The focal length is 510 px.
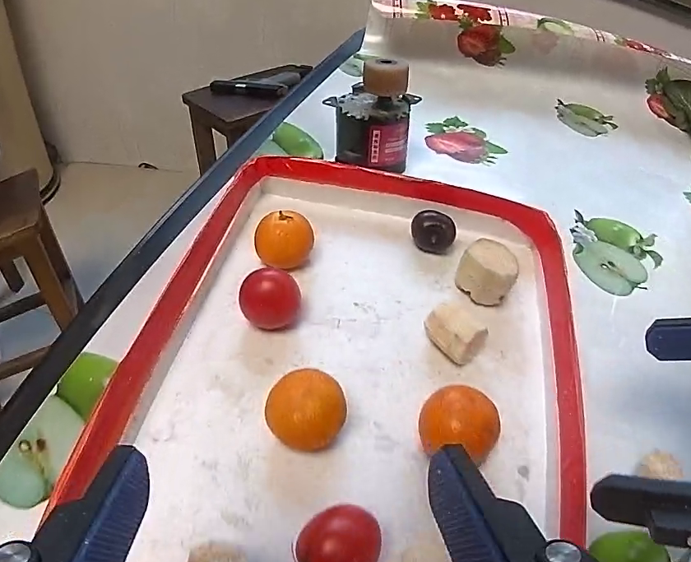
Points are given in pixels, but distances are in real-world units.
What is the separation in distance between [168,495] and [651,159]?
539mm

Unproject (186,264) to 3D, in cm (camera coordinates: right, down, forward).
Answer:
(-8.4, -0.9, 25.9)

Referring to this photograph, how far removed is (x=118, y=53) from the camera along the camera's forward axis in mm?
1542

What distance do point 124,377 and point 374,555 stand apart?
131 millimetres

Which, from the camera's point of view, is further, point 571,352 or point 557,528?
point 571,352

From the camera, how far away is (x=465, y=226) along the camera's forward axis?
0.336m

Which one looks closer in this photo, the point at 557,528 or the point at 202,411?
the point at 557,528

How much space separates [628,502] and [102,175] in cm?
208.9

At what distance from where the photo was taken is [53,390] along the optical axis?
0.690 ft

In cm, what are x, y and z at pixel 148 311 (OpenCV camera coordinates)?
(-10.4, 1.5, 25.4)

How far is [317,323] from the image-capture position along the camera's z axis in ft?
0.886

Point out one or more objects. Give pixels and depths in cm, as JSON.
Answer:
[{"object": "glossy tablecloth", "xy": [600, 167], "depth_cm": 43.6}]

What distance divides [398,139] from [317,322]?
0.176 meters

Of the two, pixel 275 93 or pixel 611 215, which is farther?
pixel 275 93

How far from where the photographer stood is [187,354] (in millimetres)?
250

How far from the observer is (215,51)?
1.483 m

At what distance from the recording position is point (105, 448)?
0.192 metres

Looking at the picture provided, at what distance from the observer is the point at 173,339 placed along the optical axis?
24.9 centimetres
